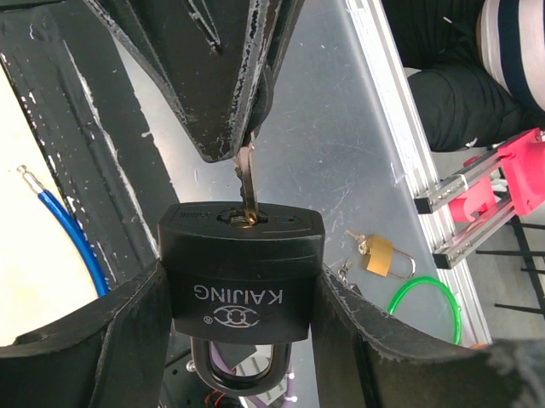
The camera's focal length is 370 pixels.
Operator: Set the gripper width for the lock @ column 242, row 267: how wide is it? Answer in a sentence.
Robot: The lock @ column 242, row 267 measures 2.0 inches across.
